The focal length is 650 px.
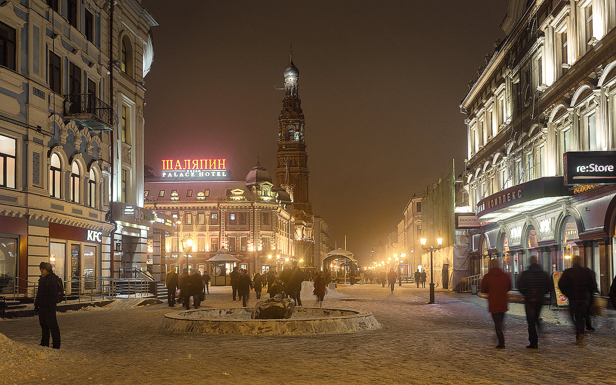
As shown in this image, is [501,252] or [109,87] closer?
[109,87]

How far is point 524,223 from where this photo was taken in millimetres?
32094

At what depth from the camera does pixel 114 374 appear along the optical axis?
30.9 feet

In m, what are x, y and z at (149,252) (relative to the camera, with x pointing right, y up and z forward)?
(-12.56, -4.78, 51.56)

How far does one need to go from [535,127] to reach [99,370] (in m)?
24.7

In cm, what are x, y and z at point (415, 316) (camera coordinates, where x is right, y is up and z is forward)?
(347, -400, 2098)

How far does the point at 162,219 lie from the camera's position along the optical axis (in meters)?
38.9

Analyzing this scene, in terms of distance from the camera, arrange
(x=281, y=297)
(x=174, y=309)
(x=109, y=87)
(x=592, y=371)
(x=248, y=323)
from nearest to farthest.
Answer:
(x=592, y=371) → (x=248, y=323) → (x=281, y=297) → (x=174, y=309) → (x=109, y=87)

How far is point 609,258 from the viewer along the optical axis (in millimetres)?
21891

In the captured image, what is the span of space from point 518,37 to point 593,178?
14.9 meters

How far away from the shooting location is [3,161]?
72.4 feet

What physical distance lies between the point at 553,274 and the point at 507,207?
24.8 ft

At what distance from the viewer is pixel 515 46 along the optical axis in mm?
33844

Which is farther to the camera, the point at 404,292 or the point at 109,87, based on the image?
the point at 404,292

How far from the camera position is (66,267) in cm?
2653

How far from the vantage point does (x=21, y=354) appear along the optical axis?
9984 mm

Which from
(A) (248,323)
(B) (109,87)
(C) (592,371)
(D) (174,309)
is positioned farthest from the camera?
(B) (109,87)

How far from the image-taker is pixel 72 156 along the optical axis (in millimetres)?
27219

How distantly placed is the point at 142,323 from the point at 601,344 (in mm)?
12148

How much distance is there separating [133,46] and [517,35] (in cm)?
2016

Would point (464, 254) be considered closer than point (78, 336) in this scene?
No

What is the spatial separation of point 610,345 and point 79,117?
70.5 feet

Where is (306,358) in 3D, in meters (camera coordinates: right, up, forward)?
(-0.02, -2.80, 10.99)
